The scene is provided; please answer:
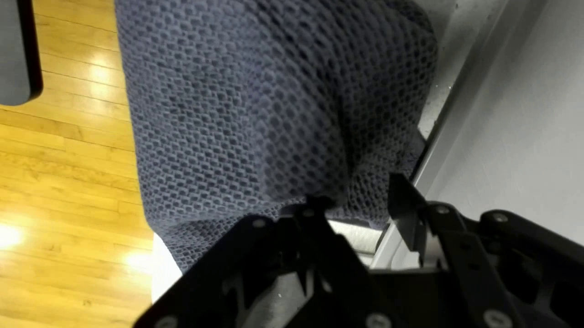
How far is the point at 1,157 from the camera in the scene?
1265mm

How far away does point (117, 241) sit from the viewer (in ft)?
4.705

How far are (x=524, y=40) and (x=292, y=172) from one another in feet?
0.524

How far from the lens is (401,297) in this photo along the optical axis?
0.281ft

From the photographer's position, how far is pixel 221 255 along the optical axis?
0.330ft

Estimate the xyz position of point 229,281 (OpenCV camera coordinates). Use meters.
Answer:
(-0.018, 0.034, 0.093)

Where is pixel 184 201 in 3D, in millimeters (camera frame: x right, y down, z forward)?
(-56, 21, 168)

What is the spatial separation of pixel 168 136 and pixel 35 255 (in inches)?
69.74

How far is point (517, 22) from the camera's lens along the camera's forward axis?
18.3cm

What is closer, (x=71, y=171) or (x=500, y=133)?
(x=500, y=133)

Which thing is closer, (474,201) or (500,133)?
(500,133)

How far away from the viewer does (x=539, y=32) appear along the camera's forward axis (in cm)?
18.8

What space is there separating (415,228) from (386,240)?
119 mm

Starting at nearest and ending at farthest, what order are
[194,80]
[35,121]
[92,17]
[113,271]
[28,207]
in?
[194,80], [92,17], [35,121], [28,207], [113,271]

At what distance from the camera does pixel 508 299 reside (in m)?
0.074

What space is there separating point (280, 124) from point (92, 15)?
1.174 meters

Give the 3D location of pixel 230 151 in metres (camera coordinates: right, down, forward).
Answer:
(-0.031, -0.004, 0.160)

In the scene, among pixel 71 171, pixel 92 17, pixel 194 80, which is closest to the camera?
pixel 194 80

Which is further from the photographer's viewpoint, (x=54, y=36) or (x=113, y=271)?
(x=113, y=271)

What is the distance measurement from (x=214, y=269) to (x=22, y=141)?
1511 mm

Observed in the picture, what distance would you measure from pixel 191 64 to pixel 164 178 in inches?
2.38

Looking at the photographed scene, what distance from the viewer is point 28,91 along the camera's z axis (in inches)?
10.42

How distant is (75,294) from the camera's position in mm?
1590
